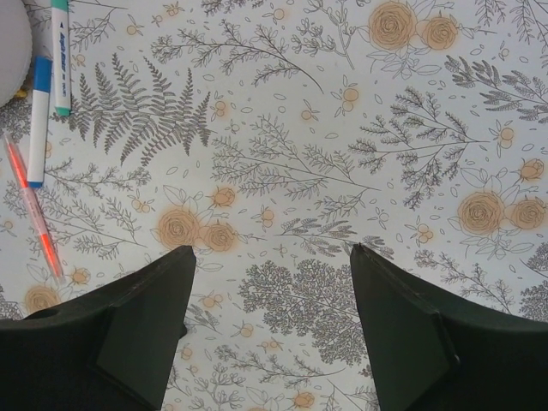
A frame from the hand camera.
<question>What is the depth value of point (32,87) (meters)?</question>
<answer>The camera is 0.320 meters from point (32,87).</answer>
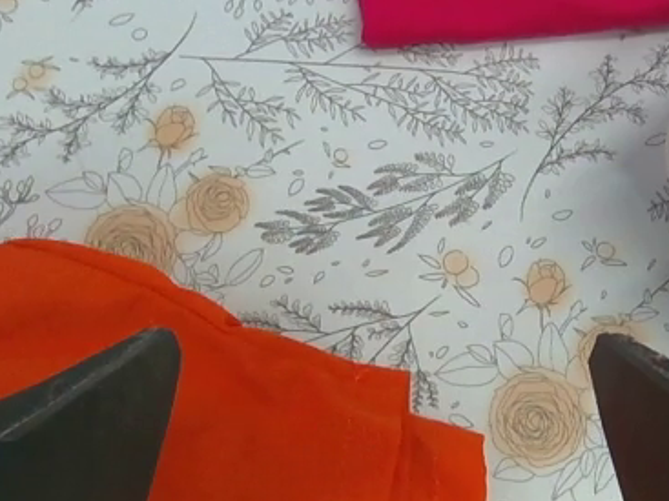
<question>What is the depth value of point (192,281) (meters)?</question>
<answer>The camera is 0.300 meters from point (192,281).</answer>
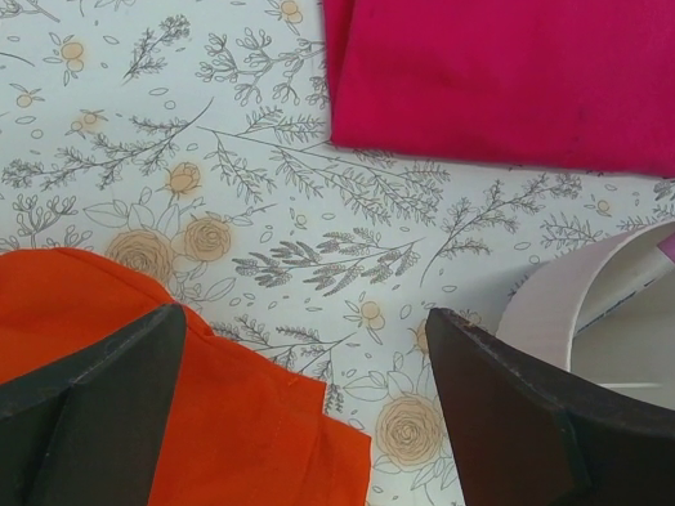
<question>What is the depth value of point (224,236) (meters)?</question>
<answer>The camera is 0.292 meters from point (224,236).</answer>
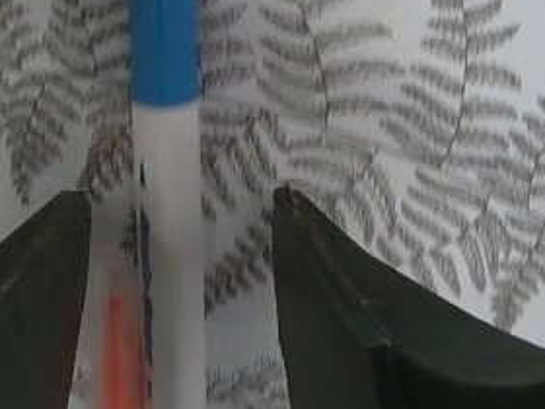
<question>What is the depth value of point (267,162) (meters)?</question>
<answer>The camera is 0.153 meters from point (267,162).</answer>
